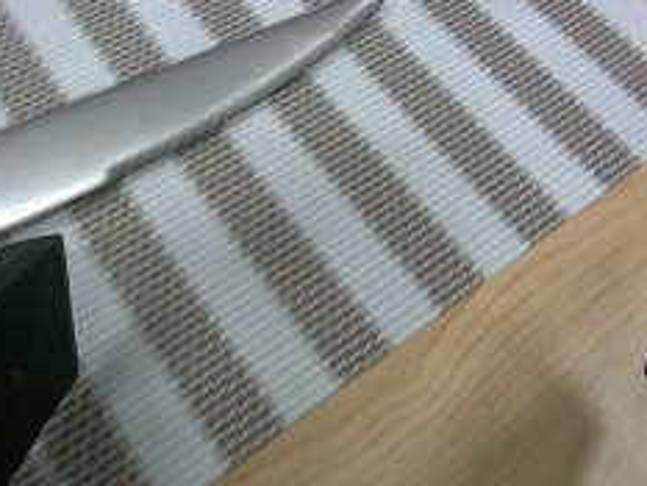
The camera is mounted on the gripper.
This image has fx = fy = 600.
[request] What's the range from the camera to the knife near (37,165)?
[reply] About 10.9 cm.
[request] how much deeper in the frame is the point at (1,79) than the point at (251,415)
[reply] About 2.2 cm.
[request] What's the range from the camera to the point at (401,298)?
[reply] About 11.1 cm.
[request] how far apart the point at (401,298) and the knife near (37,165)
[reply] About 7.1 cm.
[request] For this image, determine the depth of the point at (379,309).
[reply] About 10.9 cm.
